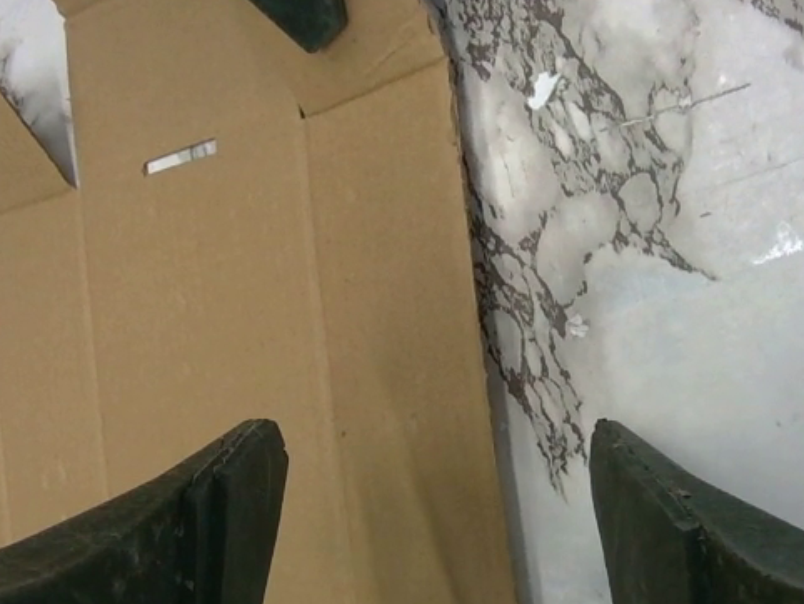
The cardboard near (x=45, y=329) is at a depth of 241 mm.
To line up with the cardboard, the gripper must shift left.
